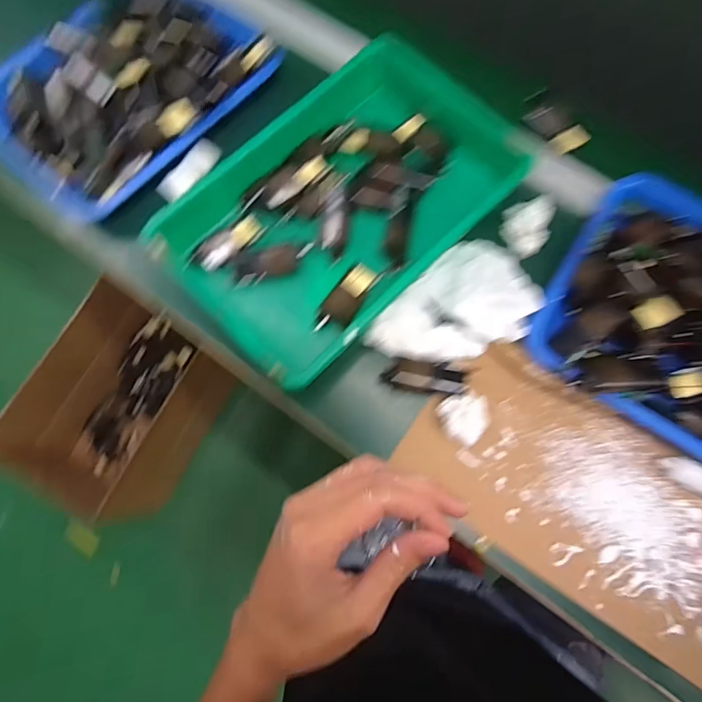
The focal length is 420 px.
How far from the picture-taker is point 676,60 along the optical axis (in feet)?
2.808

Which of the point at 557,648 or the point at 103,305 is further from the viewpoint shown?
the point at 103,305

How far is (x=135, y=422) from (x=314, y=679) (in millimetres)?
945

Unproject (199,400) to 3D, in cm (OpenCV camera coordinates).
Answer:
(-40.4, 13.3, 111.9)

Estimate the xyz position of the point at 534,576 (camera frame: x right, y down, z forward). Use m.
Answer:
(0.179, 0.220, 0.411)

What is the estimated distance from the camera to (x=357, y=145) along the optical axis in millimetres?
526

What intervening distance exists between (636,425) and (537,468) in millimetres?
110

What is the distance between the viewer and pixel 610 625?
39.4 cm

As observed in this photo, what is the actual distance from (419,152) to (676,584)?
536mm

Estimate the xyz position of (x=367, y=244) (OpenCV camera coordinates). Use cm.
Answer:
(1.9, -12.4, 48.8)

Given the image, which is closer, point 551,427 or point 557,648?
point 551,427

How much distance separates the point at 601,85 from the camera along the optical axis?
101.5 centimetres

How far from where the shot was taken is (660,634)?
0.393 metres

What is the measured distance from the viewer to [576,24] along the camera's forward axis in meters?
1.036

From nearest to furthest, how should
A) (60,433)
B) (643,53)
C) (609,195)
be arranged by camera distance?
(609,195)
(643,53)
(60,433)

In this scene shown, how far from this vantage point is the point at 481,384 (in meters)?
0.448

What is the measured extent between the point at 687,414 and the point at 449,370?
0.758 ft

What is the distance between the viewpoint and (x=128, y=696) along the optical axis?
1057 mm

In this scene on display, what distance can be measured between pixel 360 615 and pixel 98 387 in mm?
1169

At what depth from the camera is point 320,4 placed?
50.97 inches

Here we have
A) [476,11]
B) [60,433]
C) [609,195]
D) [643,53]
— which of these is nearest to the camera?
[609,195]

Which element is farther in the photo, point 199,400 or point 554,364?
point 199,400

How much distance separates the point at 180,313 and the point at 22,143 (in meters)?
0.288
